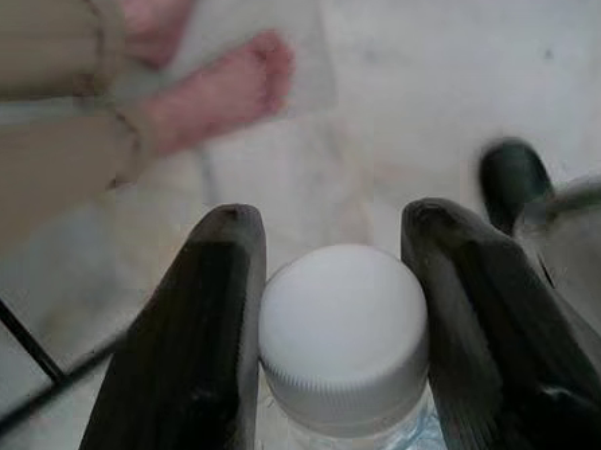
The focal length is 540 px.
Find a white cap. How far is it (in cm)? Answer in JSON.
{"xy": [343, 328], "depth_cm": 7.9}
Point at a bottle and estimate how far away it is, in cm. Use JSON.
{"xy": [348, 426], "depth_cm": 7.9}
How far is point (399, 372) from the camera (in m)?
0.075
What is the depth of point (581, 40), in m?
0.564
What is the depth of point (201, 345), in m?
0.061
